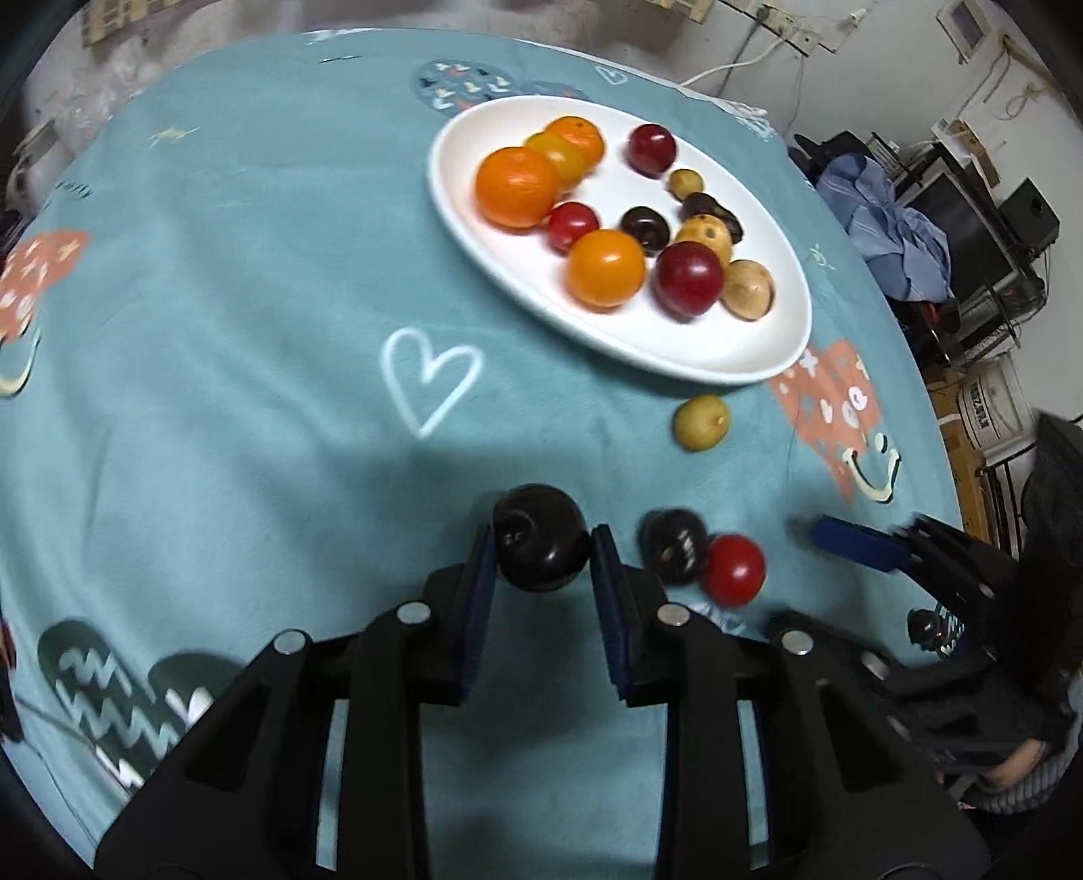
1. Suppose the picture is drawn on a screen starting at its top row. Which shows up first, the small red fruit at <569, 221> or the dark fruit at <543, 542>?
The small red fruit.
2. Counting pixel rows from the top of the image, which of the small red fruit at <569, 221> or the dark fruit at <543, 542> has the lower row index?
The small red fruit.
